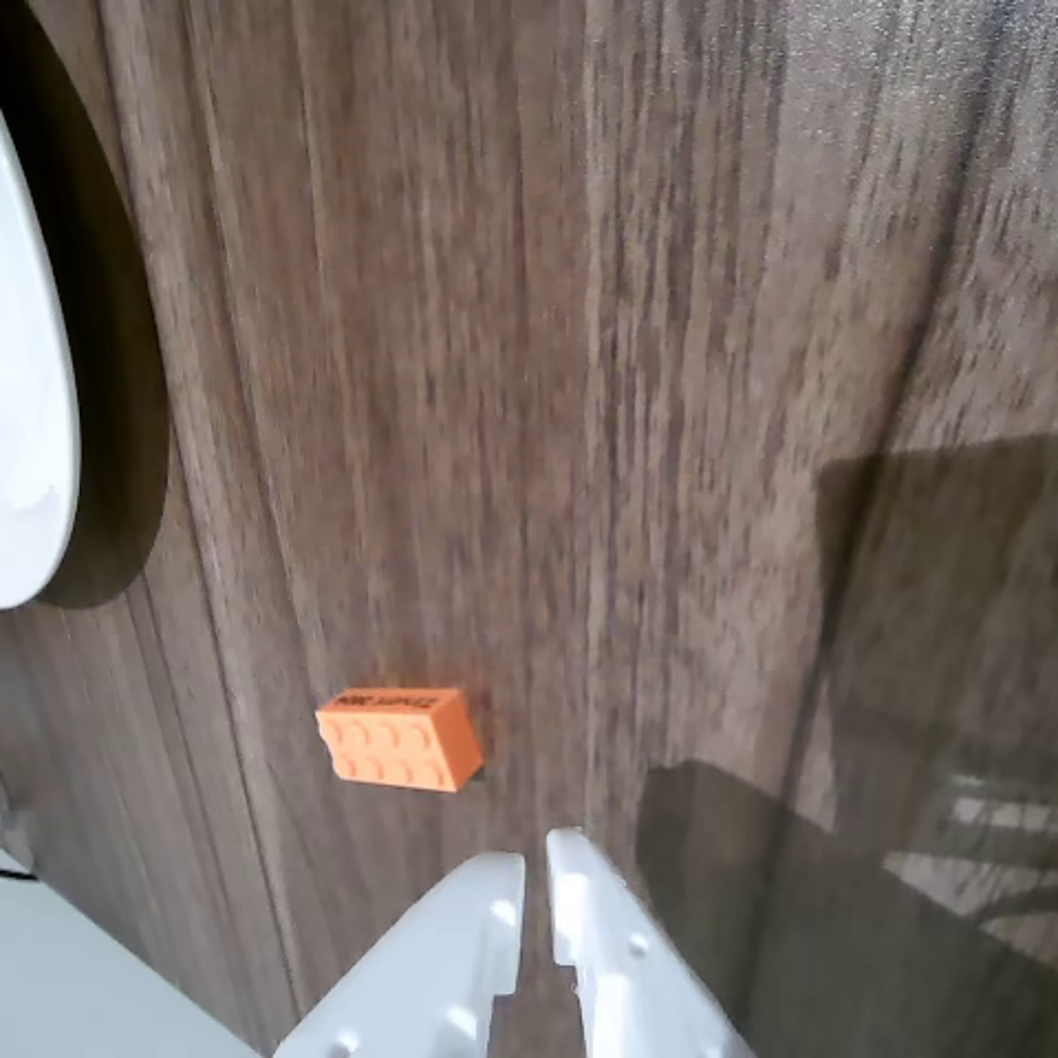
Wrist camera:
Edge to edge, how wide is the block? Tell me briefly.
Close to 2.0 cm.
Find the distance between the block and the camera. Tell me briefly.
Its depth is about 15.6 cm.
